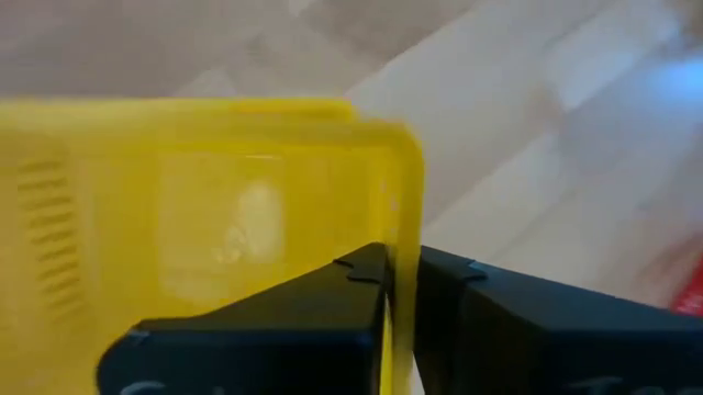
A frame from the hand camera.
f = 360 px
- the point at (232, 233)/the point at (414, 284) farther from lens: The point at (232, 233)
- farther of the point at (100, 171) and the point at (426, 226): The point at (426, 226)
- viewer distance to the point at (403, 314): 8 cm
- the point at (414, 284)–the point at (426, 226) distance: 15 cm
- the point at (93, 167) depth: 15 cm
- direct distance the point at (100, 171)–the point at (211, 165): 5 cm
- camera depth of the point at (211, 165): 16 cm
